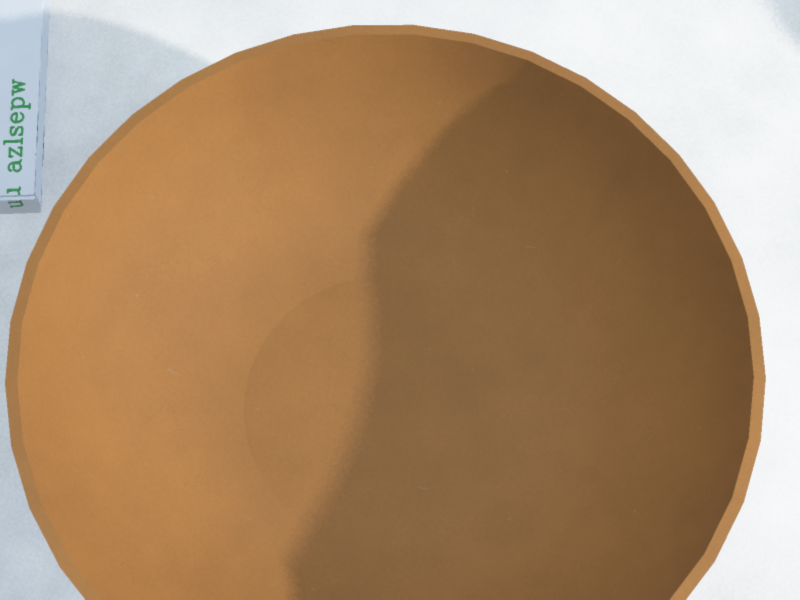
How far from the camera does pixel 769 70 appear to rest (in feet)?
1.564

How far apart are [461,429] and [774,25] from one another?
16.4 centimetres

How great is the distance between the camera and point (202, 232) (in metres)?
0.435

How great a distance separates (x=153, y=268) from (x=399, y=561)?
0.103 metres

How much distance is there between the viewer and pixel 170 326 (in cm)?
43.0

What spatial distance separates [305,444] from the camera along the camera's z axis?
1.399ft

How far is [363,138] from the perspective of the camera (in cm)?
44.2

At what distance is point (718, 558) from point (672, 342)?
2.33 inches

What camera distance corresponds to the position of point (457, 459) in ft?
1.395

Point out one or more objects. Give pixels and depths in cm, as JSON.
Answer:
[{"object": "bowl", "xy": [385, 338], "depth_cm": 43.8}]

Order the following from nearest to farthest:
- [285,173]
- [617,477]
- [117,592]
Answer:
[117,592] → [617,477] → [285,173]

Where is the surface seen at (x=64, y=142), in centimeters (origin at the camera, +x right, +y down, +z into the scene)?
(-9.9, -4.7, 46.5)

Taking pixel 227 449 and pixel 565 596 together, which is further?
pixel 227 449

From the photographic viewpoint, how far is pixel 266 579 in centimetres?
40.7

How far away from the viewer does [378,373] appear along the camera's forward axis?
17.10 inches

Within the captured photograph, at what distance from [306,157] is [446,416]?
82mm

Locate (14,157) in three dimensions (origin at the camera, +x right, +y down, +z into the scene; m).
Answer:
(-0.111, -0.041, 0.452)

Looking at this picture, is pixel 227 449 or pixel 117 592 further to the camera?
pixel 227 449
